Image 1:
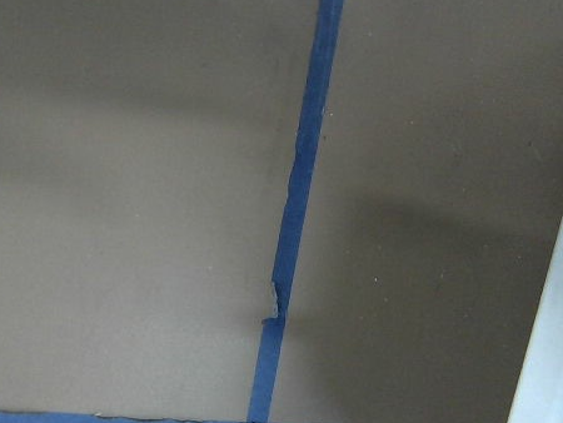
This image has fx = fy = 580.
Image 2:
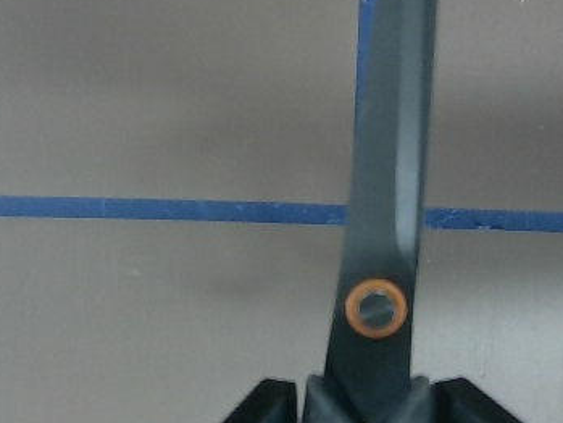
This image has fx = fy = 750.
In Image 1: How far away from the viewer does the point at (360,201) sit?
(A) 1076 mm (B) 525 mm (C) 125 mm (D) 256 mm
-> D
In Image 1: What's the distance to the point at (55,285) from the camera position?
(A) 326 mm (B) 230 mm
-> B
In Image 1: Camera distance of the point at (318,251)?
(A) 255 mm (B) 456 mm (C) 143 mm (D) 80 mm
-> A
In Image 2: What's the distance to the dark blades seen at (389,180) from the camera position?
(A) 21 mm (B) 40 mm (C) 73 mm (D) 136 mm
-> D
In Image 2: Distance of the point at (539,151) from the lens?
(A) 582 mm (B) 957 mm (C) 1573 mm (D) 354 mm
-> D
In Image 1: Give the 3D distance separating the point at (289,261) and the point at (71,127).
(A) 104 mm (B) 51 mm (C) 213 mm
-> A
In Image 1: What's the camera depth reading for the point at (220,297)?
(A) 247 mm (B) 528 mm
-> A
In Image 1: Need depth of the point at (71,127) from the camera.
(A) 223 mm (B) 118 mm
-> A
